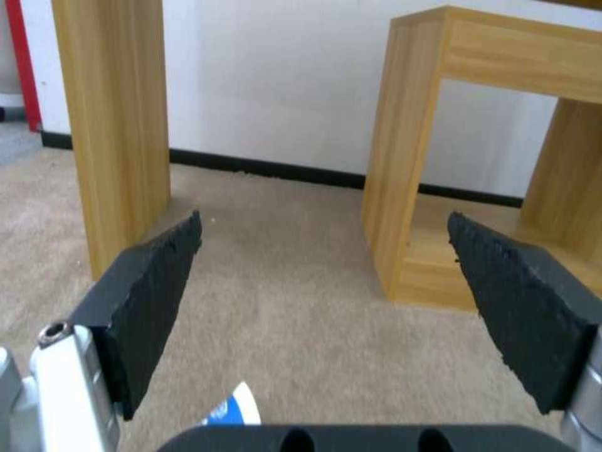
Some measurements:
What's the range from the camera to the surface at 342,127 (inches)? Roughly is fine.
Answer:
The surface at 342,127 sits about 49 in away.
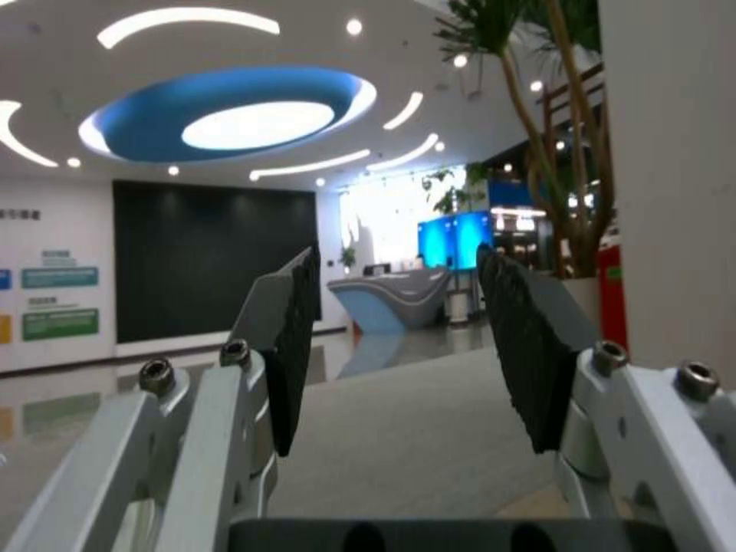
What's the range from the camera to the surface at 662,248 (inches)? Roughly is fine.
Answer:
The surface at 662,248 sits about 54 in away.
